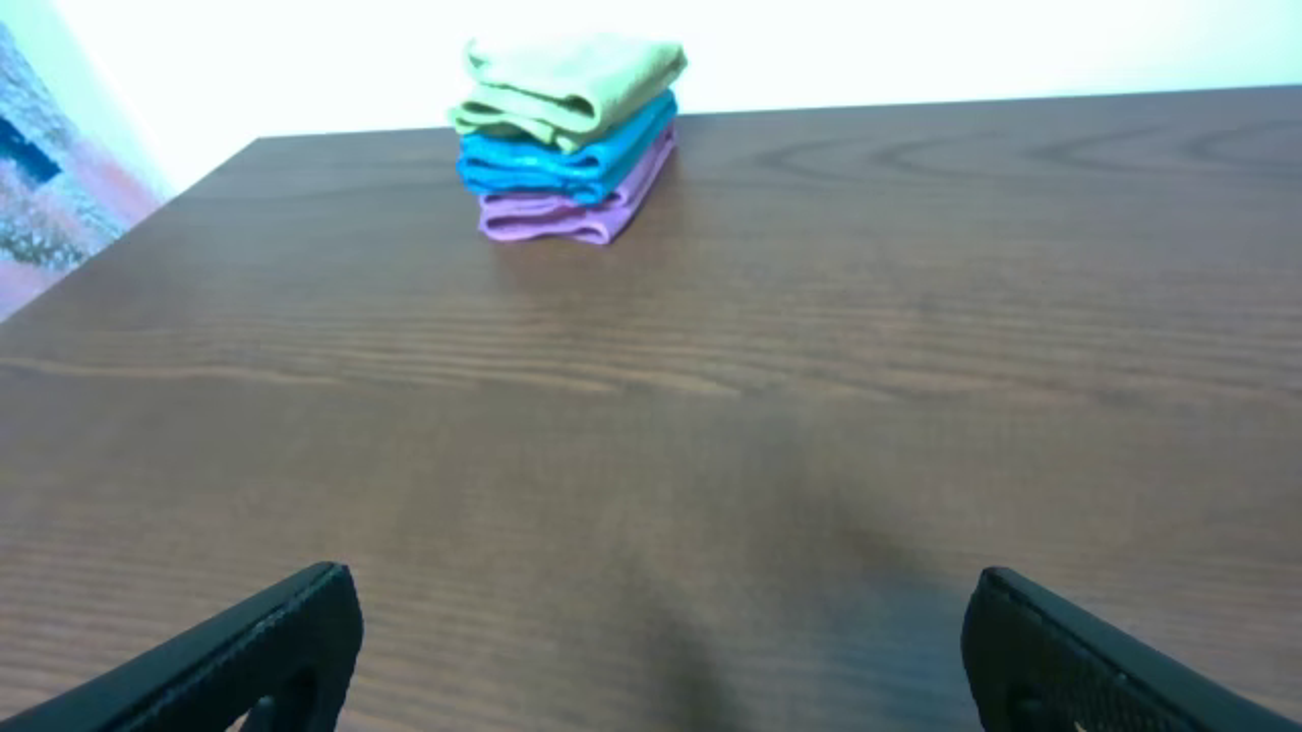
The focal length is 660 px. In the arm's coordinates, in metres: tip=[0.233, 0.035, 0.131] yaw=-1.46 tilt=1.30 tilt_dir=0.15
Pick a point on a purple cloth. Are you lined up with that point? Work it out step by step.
Purple cloth: at (521, 216)
Where the gripper would land if lowered vertically: below the picture
Error right in the picture ≈ -0.107 m
Error up in the picture ≈ 0.354 m
Picture right, in the arm's axes = (cos(yaw), sin(yaw)) = (cos(-1.46), sin(-1.46)) = (0.111, -0.994)
Picture up, in the arm's axes = (-sin(yaw), cos(yaw)) = (0.994, 0.111)
Move = error right × picture right + error up × picture up = -0.107 × (0.111, -0.994) + 0.354 × (0.994, 0.111) = (0.340, 0.146) m
Goal = tip + move = (0.233, 0.035) + (0.340, 0.146) = (0.573, 0.181) m
Distance to move = √(0.340² + 0.146²) = 0.370 m
Lined up (within 0.02 m)? 0.370 ≥ 0.02, so no
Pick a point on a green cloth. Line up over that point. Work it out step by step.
Green cloth: at (562, 88)
Where the gripper would land if lowered vertically: below the picture
Error right in the picture ≈ -0.064 m
Error up in the picture ≈ 0.363 m
Picture right, in the arm's axes = (cos(yaw), sin(yaw)) = (cos(-1.46), sin(-1.46)) = (0.111, -0.994)
Picture up, in the arm's axes = (-sin(yaw), cos(yaw)) = (0.994, 0.111)
Move = error right × picture right + error up × picture up = -0.064 × (0.111, -0.994) + 0.363 × (0.994, 0.111) = (0.354, 0.104) m
Goal = tip + move = (0.233, 0.035) + (0.354, 0.104) = (0.587, 0.139) m
Distance to move = √(0.354² + 0.104²) = 0.369 m
Lined up to begin with (within 0.02 m)? 0.369 ≥ 0.02, so no
